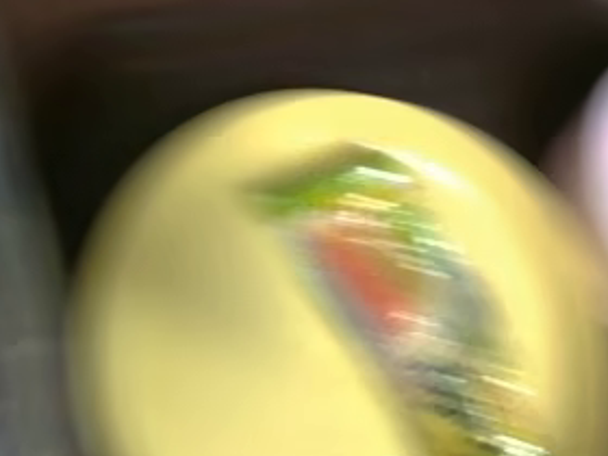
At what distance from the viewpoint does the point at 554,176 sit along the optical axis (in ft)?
1.038

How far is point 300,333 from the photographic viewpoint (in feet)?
0.850

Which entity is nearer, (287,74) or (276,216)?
(276,216)

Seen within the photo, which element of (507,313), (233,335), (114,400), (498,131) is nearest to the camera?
(114,400)

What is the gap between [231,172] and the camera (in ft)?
0.869

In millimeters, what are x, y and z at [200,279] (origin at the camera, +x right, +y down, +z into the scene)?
(-38, 18, 252)

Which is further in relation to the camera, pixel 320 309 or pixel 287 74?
pixel 287 74

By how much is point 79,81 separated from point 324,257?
115 millimetres

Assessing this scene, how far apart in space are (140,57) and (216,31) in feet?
0.112

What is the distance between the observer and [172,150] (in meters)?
0.263

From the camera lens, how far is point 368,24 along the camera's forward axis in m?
0.311

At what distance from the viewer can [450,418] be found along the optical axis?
268mm

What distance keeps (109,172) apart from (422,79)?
5.43 inches

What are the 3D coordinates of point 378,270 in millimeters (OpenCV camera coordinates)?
(26, 16, 275)

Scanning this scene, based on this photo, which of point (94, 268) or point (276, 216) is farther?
point (276, 216)

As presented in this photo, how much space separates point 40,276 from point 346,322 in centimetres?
11.2

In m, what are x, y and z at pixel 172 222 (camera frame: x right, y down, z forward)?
(-0.048, -0.002, 0.254)

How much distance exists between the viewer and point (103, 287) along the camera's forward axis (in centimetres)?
23.9

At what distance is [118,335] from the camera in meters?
0.236

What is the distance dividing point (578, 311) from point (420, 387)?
0.061 m

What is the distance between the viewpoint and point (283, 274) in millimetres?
263

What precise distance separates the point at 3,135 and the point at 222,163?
0.082 metres

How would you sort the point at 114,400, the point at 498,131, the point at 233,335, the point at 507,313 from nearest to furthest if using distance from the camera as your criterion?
1. the point at 114,400
2. the point at 233,335
3. the point at 507,313
4. the point at 498,131
